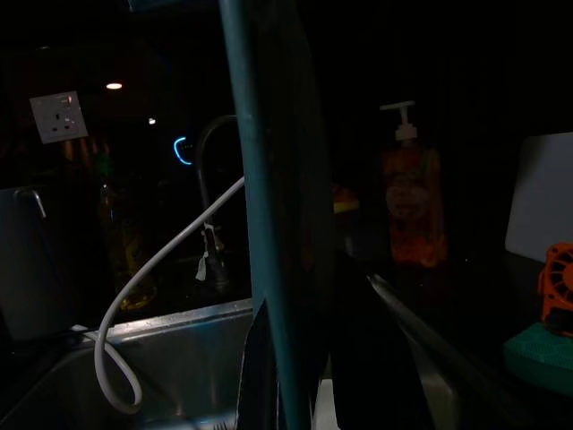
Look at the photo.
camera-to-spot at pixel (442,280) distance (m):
0.556
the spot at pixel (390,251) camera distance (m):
0.656
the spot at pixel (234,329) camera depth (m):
0.627
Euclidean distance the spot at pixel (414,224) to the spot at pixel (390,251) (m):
0.084
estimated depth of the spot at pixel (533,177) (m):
0.574
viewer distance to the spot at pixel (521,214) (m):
0.590
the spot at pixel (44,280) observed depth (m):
0.574
